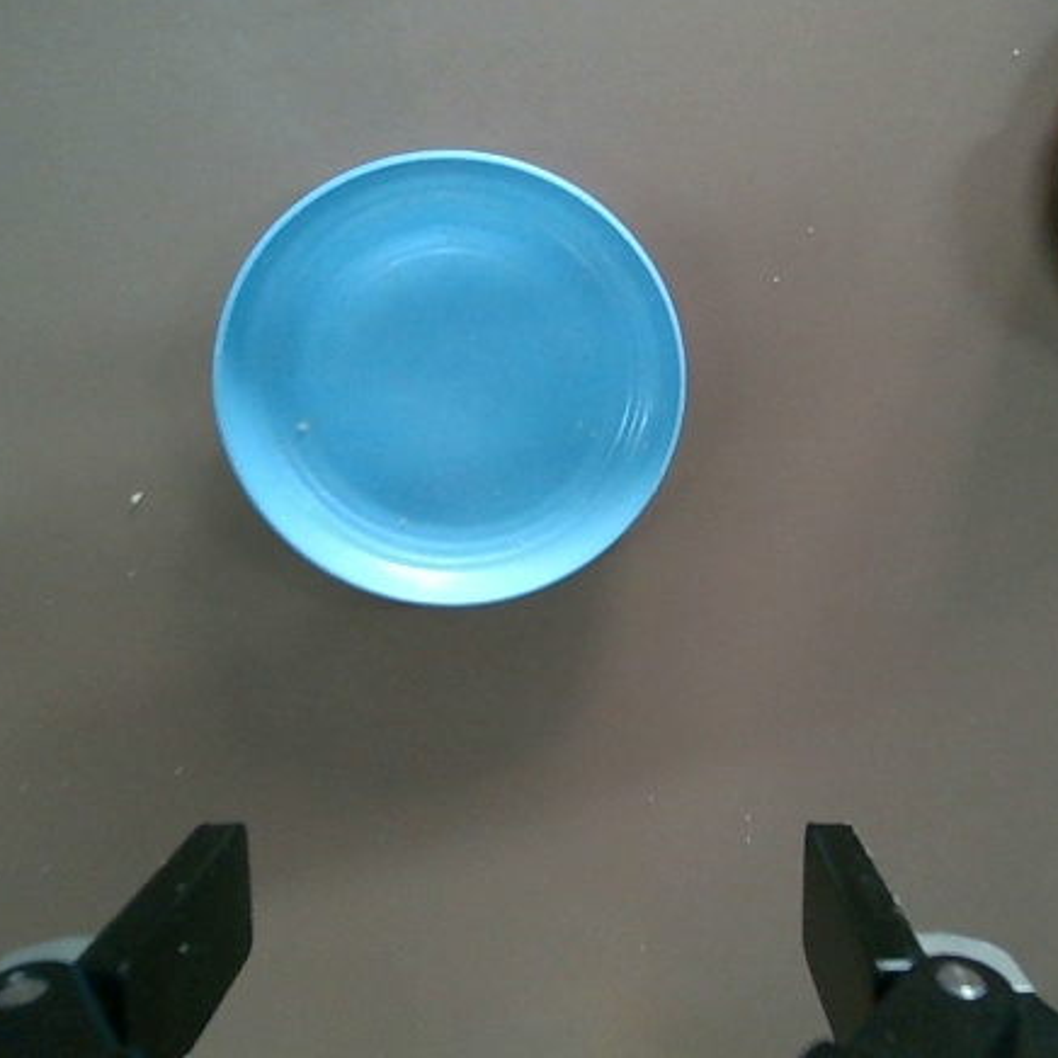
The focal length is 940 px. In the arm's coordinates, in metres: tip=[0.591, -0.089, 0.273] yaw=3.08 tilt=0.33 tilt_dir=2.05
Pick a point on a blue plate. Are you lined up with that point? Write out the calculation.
Blue plate: pixel (450, 353)
Spot straight below the gripper: (457, 405)
Offset right in the picture: about -0.001 m
Offset up in the picture: about 0.024 m
Picture right, in the arm's axes = (cos(yaw), sin(yaw)) = (cos(3.08), sin(3.08)) = (-0.998, 0.062)
Picture up, in the arm's axes = (-sin(yaw), cos(yaw)) = (-0.062, -0.998)
Move = offset right * picture right + offset up * picture up = -0.001 * (-0.998, 0.062) + 0.024 * (-0.062, -0.998) = (0.000, -0.024) m
New position = tip + move = (0.591, -0.089) + (0.000, -0.024) = (0.591, -0.113) m
Length of the move = sqrt(0.000^2 + (-0.024)^2) = 0.024 m
Lined up (within 0.02 m)? 0.024 >= 0.02, so no
